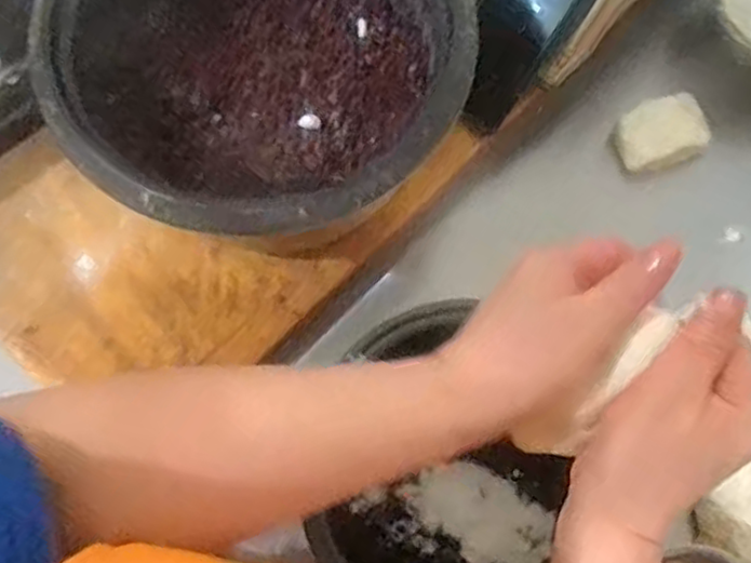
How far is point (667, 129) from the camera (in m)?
0.620
